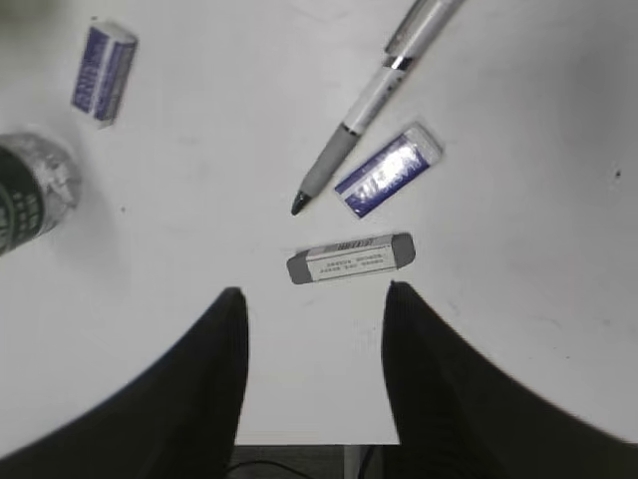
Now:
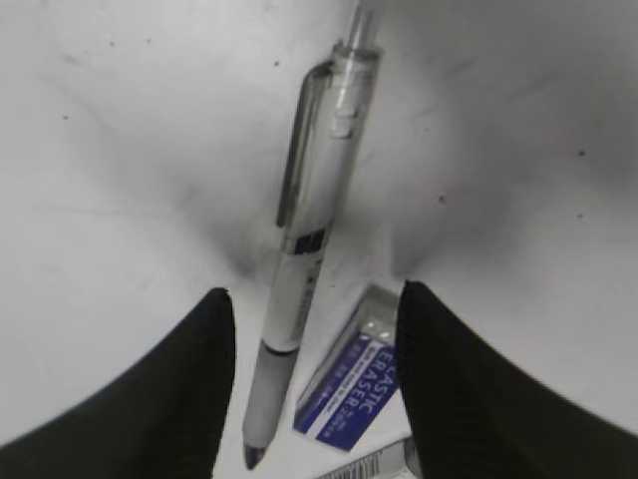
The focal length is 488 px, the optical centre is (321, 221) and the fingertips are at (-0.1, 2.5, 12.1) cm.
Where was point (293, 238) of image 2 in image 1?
[392, 57]
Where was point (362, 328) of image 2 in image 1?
[404, 133]
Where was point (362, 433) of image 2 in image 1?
[375, 207]
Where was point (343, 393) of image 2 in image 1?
[375, 172]
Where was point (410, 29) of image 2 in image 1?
out of view
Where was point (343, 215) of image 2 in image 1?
[424, 59]
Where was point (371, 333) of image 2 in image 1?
[408, 137]
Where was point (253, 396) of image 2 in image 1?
[321, 157]
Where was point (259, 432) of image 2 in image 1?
[313, 184]
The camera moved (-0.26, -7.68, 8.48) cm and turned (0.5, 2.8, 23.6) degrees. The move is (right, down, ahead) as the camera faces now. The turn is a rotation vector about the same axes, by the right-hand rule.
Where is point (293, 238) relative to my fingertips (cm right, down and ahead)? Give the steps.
Same point in image 1: (392, 57)
Lens distortion: small
With the camera's turn undone = (392, 57) rotated by (-0.5, -2.8, -23.6) degrees = (298, 52)
Parallax in y = 52 - 238 = -186 px
Pixels from centre = 52 - 221 = -169 px
Depth = (focal length × move down - pixels from centre × move ahead) / parallax = (488 × (-7.68) - (-169) × 8.48) / (-186) = (-3747.84 - (-1433.12)) / (-186) = -2314.72 / (-186) = 12.4 cm
Right of the camera = (x - centre x) × depth / focal length = (293 - 321) × 12.4 / 488 = -0.7 cm
Down from the camera = (y - centre y) × depth / focal length = (238 - 221) × 12.4 / 488 = 0.4 cm
From the fingertips = (right, down, depth) - fingertips = (-0.7, 0.4, 12.4) - (-0.1, 2.5, 12.1) = (-0.6, -2.1, 0.3) cm
Between the fingers? maybe
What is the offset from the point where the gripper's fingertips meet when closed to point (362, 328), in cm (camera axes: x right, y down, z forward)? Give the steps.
Same point in image 1: (404, 133)
Lens distortion: small
With the camera's turn undone = (404, 133) rotated by (-0.5, -2.8, -23.6) degrees = (339, 117)
Parallax in y = 117 - 328 = -211 px
Pixels from centre = 117 - 221 = -104 px
Depth = (focal length × move down - pixels from centre × move ahead) / parallax = (488 × (-7.68) - (-104) × 8.48) / (-211) = (-3747.84 - (-881.92)) / (-211) = -2865.92 / (-211) = 13.6 cm
Right of the camera = (x - centre x) × depth / focal length = (362 - 321) × 13.6 / 488 = 1.1 cm
Down from the camera = (y - centre y) × depth / focal length = (328 - 221) × 13.6 / 488 = 3.0 cm
From the fingertips = (right, down, depth) - fingertips = (1.1, 3.0, 13.6) - (-0.1, 2.5, 12.1) = (1.2, 0.5, 1.5) cm
Between the fingers? maybe
